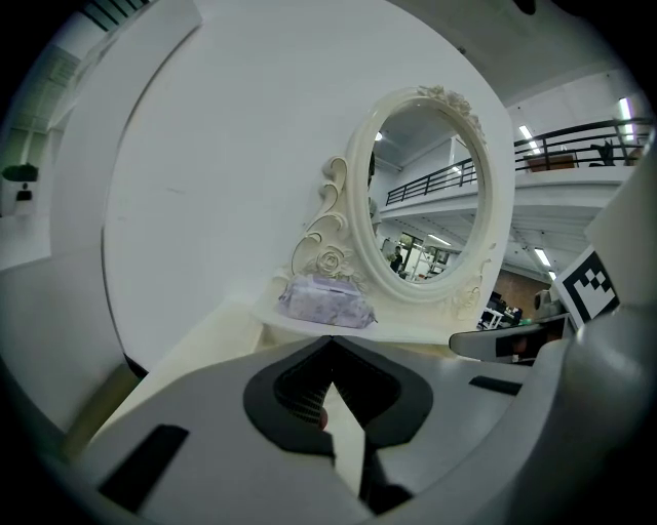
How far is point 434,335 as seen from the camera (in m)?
0.326

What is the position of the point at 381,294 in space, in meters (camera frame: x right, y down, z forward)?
(0.134, 0.087, 0.386)

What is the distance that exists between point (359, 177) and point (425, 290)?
343 millimetres

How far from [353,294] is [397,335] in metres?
0.139

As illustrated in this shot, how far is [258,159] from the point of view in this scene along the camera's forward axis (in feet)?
1.041

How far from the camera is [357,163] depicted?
303 mm

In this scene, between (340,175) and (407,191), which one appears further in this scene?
(407,191)

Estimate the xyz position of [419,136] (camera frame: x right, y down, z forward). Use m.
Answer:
(2.801, -3.911, 3.667)

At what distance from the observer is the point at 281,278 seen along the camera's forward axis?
0.344m

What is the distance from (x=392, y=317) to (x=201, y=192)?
603 mm

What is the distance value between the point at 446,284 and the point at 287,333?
0.453 meters

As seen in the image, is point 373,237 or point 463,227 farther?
point 463,227

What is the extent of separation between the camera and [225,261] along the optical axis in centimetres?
35.7

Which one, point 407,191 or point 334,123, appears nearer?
point 334,123

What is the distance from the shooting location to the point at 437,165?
3.860m

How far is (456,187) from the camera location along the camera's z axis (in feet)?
10.668

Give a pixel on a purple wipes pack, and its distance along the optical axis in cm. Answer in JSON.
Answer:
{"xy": [327, 303], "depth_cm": 25.3}

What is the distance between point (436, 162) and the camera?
388.4 cm
